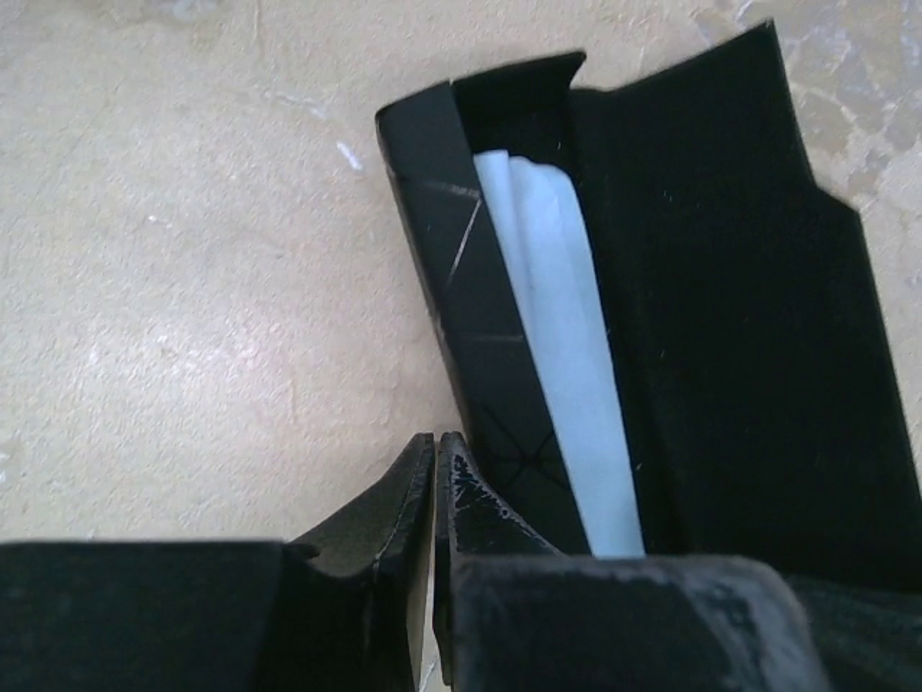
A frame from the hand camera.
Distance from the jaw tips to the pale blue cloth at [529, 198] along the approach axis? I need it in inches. 2.0 inches
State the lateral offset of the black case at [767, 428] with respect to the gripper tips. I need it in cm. right by 9.0 centimetres
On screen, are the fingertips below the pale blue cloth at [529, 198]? yes
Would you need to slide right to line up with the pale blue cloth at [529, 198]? yes
